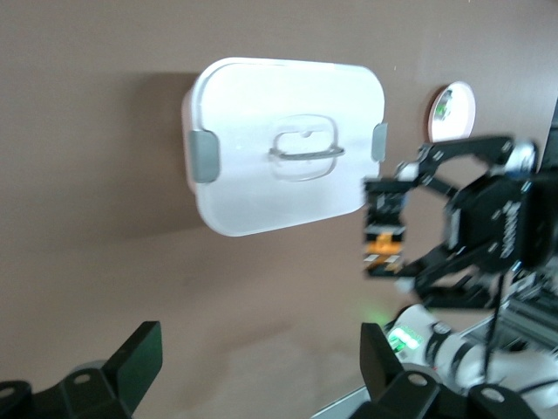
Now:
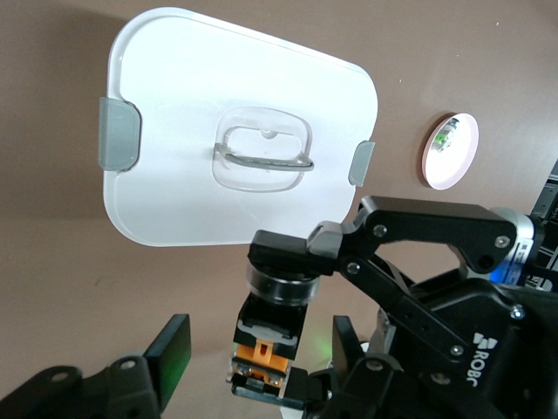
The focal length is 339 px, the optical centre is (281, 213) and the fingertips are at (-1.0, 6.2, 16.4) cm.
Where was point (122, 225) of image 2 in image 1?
[215, 223]
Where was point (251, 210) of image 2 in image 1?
[303, 195]
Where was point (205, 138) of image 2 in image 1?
[262, 146]
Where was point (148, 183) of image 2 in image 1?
[229, 187]
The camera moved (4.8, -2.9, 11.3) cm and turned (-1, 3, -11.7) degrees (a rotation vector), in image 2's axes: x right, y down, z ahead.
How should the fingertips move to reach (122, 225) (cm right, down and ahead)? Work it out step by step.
Same point in image 1: (215, 223)
Lens distortion: small
Without the rotation = (215, 223) rotated by (1, -3, 11.7) degrees = (196, 202)
Parallax in x = 196 - 122 = 74 px
Pixels from centre = 196 - 281 = -85 px
Depth = (focal length · move right - pixels from centre · move ahead) / parallax = (339 · 4.8 - (-85) · 11.3) / 74 = (1627.2 - (-960.5)) / 74 = 2587.7 / 74 = 35.0 cm
Right of the camera ≈ -16.6 cm
Down from the camera ≈ 1.3 cm
Offset = (right, down, depth) - fingertips = (-16.6, 1.3, 35.0) - (-1.0, 6.2, 16.4) = (-15.6, -4.9, 18.6) cm
If I closed now, would that point be between the fingertips? no
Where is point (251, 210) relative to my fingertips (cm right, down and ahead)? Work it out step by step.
Same point in image 1: (303, 195)
Lens distortion: small
Without the rotation = (303, 195) rotated by (1, -3, 11.7) degrees = (289, 192)
Parallax in x = 289 - 251 = 38 px
Pixels from centre = 289 - 281 = 8 px
Depth = (focal length · move right - pixels from centre · move ahead) / parallax = (339 · 4.8 - 8 · 11.3) / 38 = (1627.2 - 90.4) / 38 = 1536.8 / 38 = 40.4 cm
Right of the camera = (x - centre x) · depth / focal length = (251 - 281) · 40.4 / 339 = -3.6 cm
Down from the camera = (y - centre y) · depth / focal length = (210 - 213) · 40.4 / 339 = -0.4 cm
Offset = (right, down, depth) - fingertips = (-3.6, -0.4, 40.4) - (-1.0, 6.2, 16.4) = (-2.6, -6.6, 24.0) cm
If I closed now, would that point be between the fingertips? no
